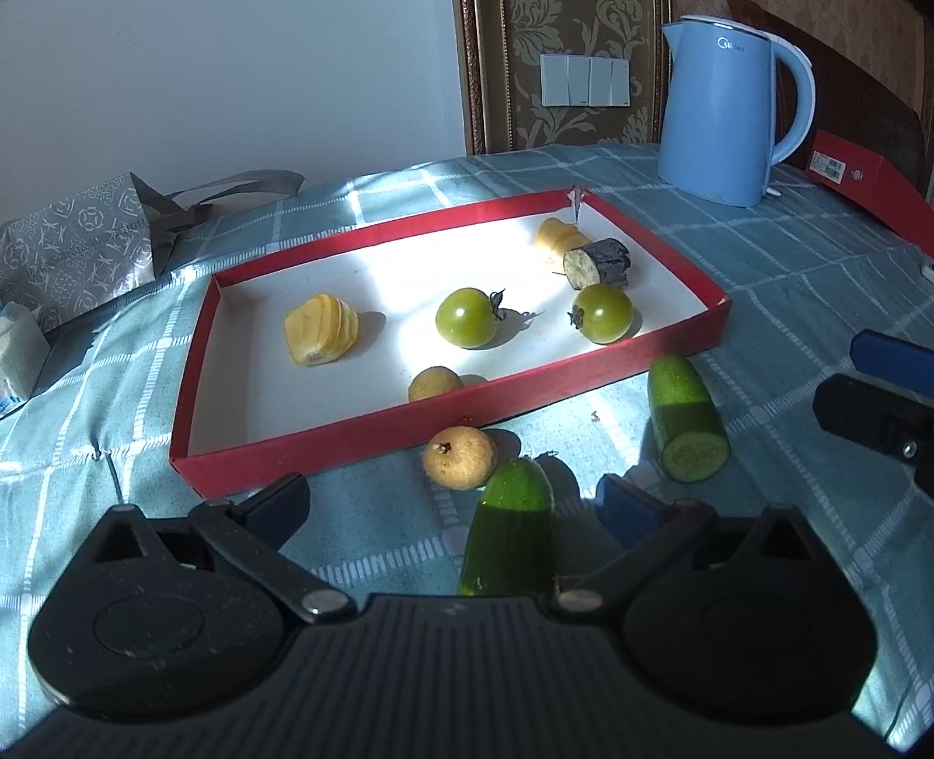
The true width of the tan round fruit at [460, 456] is 3.2 centimetres.
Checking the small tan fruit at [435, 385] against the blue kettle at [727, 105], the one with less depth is the small tan fruit.
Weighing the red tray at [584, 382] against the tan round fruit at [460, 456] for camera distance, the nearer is the tan round fruit.
